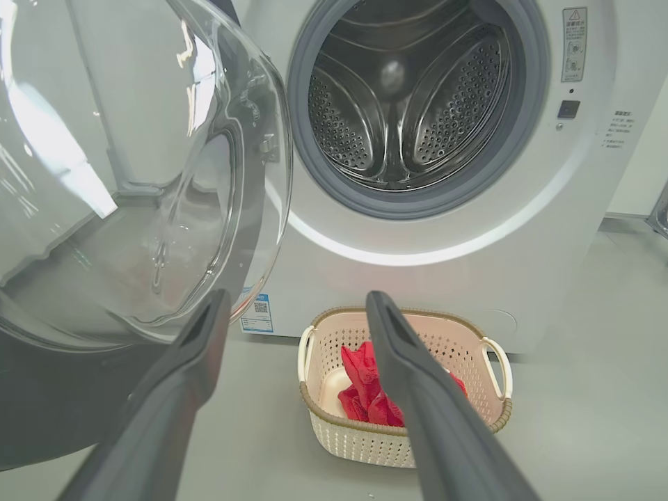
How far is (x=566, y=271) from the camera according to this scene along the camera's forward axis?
0.545 meters

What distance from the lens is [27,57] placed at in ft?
0.488

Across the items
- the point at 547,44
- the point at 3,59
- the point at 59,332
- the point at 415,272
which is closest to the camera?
the point at 3,59

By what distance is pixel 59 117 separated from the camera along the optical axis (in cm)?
16.8

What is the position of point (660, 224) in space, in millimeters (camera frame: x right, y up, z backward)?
(932, 75, -1031)

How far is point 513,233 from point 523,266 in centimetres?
6.6

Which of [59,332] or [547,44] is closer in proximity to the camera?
[59,332]

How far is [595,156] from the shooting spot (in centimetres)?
44.4

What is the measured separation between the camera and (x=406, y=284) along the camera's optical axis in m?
0.579

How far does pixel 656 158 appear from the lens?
958mm

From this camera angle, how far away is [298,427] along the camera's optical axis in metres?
0.542

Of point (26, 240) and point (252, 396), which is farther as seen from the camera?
point (252, 396)

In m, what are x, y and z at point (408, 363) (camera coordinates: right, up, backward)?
(0.017, -0.026, -0.081)

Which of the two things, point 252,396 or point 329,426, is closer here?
point 329,426

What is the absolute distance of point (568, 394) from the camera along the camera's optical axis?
61.7 cm

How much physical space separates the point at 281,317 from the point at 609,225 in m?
1.082

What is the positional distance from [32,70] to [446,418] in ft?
0.738

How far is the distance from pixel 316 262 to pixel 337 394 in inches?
8.25

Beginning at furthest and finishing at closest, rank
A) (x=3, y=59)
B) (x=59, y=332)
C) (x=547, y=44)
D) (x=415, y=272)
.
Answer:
(x=415, y=272), (x=547, y=44), (x=59, y=332), (x=3, y=59)

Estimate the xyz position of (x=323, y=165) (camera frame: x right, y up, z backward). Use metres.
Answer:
(-0.015, 0.122, -0.498)

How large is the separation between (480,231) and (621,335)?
1.550ft

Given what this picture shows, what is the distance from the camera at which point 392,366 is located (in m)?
0.085

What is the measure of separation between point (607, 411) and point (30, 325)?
2.543ft
